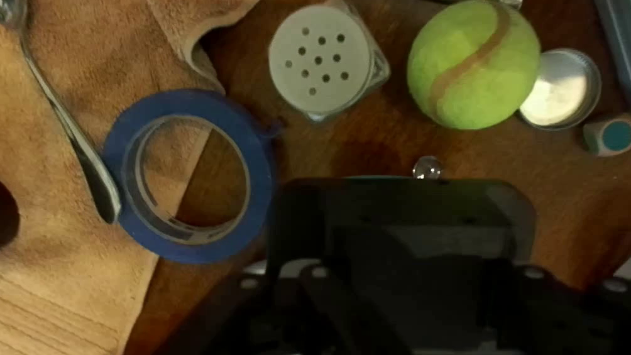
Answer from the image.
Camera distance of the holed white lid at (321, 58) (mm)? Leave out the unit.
177
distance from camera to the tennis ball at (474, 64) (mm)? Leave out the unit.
202
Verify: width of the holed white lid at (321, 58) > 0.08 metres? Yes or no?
No.
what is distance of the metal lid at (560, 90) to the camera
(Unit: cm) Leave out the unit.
26.0
